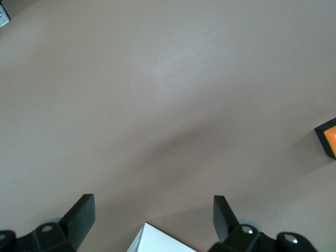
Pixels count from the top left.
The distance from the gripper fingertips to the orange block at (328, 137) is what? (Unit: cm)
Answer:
42.3 centimeters.
